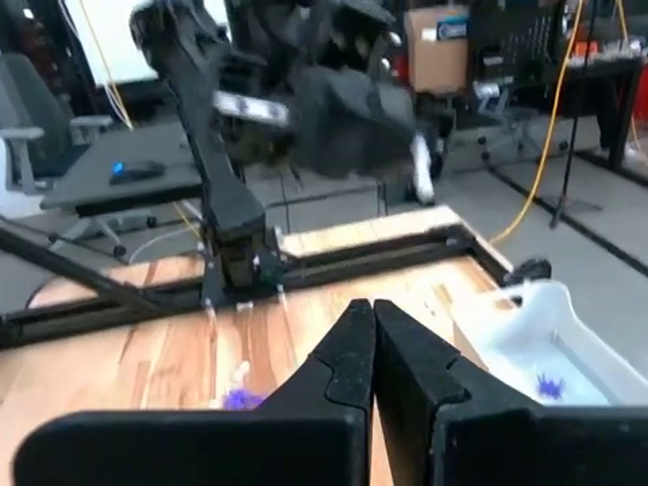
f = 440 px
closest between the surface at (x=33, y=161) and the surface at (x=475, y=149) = the surface at (x=33, y=161)
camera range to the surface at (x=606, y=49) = 7.8 feet
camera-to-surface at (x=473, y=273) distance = 2.2 feet
